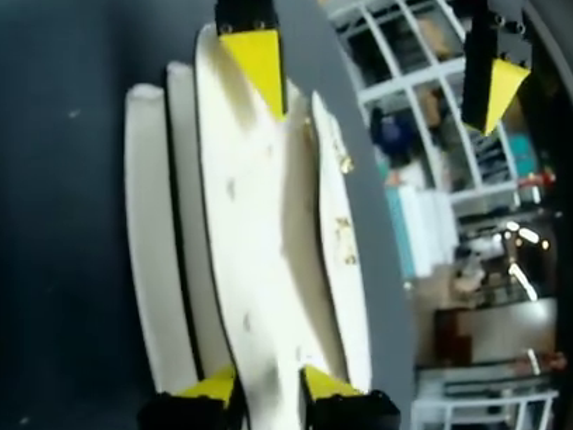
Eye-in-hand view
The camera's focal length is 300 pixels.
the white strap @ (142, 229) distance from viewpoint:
12.6 cm
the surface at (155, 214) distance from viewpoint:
13.1 cm
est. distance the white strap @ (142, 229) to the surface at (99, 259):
2.5 cm
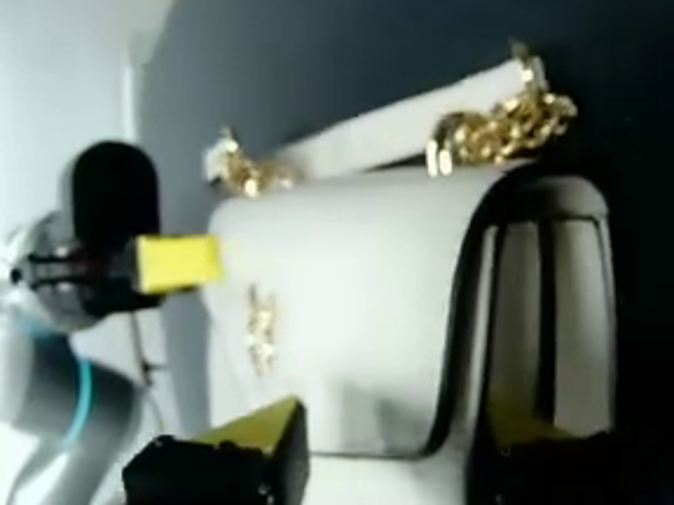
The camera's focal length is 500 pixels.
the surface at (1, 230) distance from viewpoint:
220.3 cm
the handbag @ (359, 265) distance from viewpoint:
10.6 cm
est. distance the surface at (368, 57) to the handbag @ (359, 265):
12.1 cm
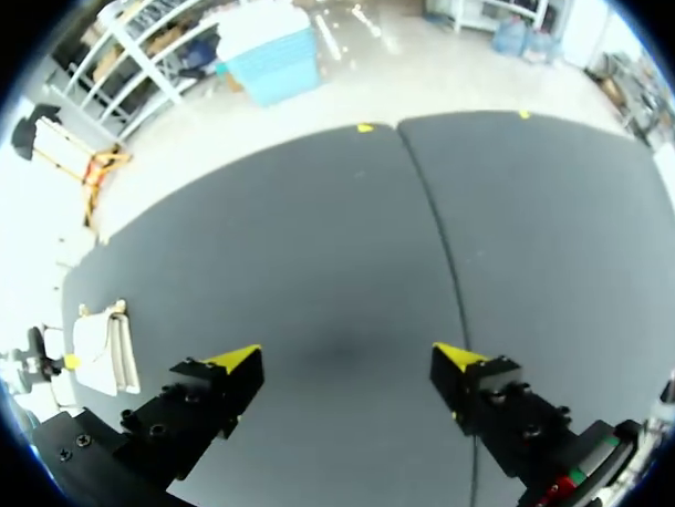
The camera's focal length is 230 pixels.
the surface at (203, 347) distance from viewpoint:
23.2 cm
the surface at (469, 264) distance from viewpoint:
20.4 cm
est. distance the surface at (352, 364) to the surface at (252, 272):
14.0 cm
